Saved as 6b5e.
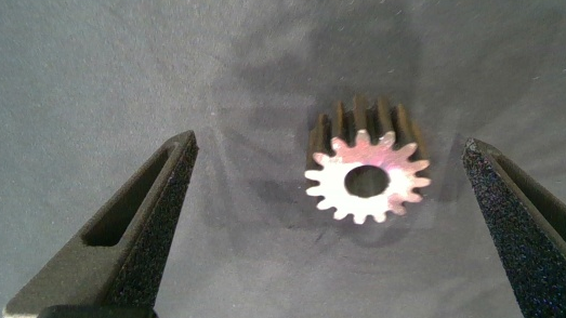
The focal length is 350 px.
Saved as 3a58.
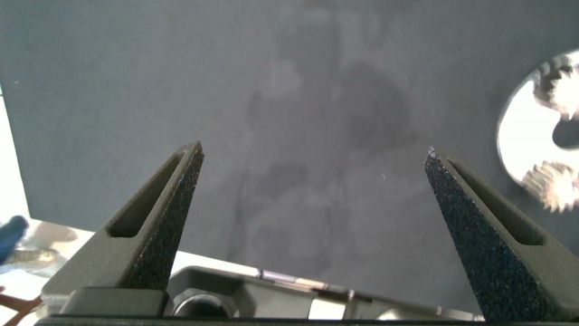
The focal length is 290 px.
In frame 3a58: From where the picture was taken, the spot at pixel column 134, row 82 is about 0.299 m away.
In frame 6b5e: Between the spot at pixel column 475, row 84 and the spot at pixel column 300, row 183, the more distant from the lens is the spot at pixel column 300, row 183.
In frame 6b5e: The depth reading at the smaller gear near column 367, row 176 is 0.124 m.
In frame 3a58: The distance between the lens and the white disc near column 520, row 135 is 0.279 m.
